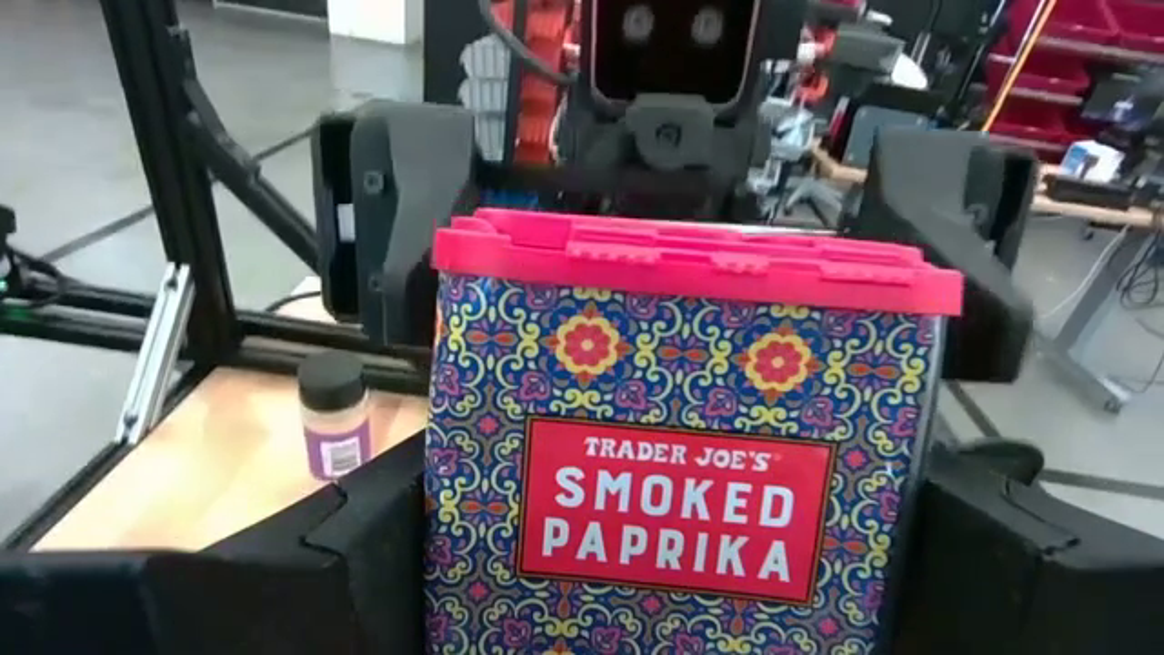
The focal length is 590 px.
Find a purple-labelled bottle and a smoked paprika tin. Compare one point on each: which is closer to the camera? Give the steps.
Purple-labelled bottle: pixel (333, 390), depth ~ 40.0 cm
Smoked paprika tin: pixel (684, 366), depth ~ 6.9 cm
Depths: 6.9 < 40.0
Closer to the camera: smoked paprika tin
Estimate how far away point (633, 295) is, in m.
0.068
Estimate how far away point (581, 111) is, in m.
0.171
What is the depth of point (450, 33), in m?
3.565
